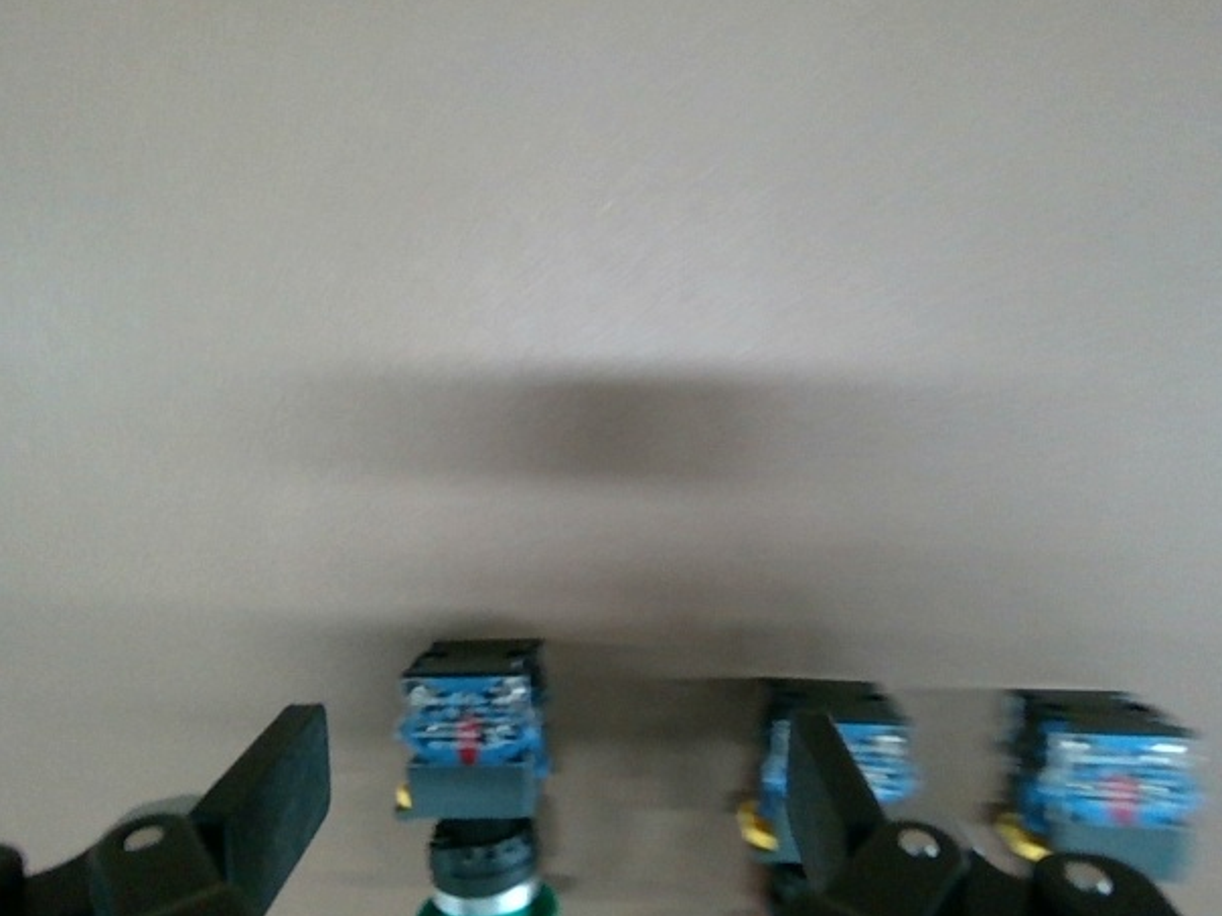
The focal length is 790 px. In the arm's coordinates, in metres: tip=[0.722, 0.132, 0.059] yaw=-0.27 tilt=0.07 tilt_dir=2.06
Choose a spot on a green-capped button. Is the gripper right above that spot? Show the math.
Green-capped button: at (471, 722)
Going straight down, the gripper lands at: (588, 639)
Error right in the picture ≈ -0.028 m
Error up in the picture ≈ -0.014 m
Picture right, in the arm's axes = (cos(yaw), sin(yaw)) = (cos(-0.27), sin(-0.27)) = (0.964, -0.267)
Picture up, in the arm's axes = (-sin(yaw), cos(yaw)) = (0.267, 0.964)
Move = error right × picture right + error up × picture up = -0.028 × (0.964, -0.267) + (-0.014) × (0.267, 0.964) = (-0.031, -0.006) m
Goal = tip + move = (0.722, 0.132) + (-0.031, -0.006) = (0.691, 0.126) m
Length of the move = √((-0.031)² + (-0.006)²) = 0.032 m
Lined up (within 0.02 m)? 0.032 ≥ 0.02, so no
